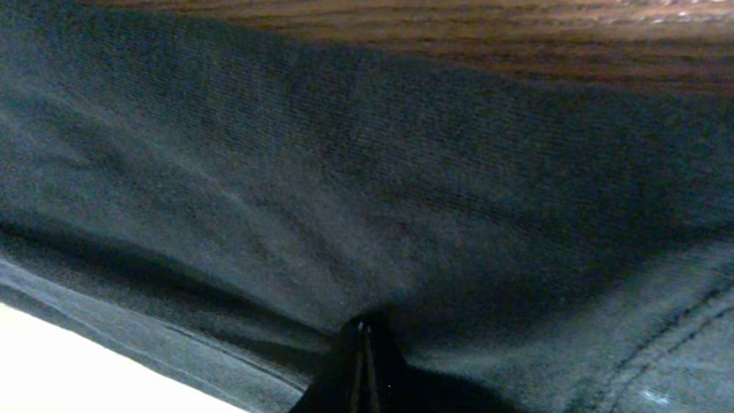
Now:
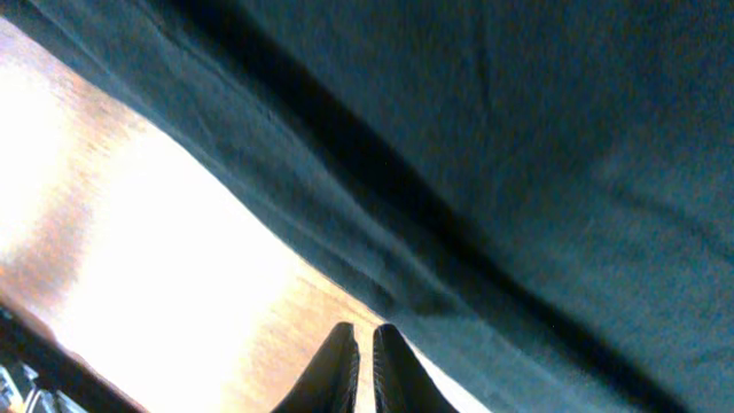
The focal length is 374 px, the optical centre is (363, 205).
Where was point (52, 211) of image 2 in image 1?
out of view
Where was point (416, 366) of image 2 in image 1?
on the gripper
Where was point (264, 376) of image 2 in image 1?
out of view
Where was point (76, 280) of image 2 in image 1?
out of view
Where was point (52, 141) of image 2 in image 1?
out of view
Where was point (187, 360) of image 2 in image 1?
out of view
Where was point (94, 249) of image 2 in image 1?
out of view
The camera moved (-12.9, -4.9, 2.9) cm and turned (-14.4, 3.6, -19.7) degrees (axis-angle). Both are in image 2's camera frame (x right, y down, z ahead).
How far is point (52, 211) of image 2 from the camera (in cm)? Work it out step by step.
Match in image 1: out of view, so can't triangulate
Estimated depth ≈ 19.4 cm
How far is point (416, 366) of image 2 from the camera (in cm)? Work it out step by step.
Match in image 1: it moves with the camera, so can't triangulate
Estimated depth ≈ 6.8 cm
